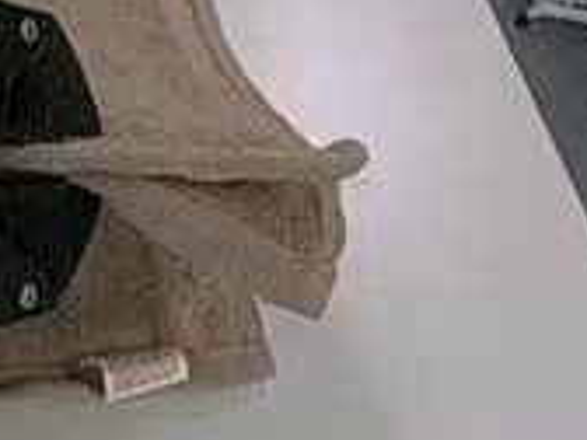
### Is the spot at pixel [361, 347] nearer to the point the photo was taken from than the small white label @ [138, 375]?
No.

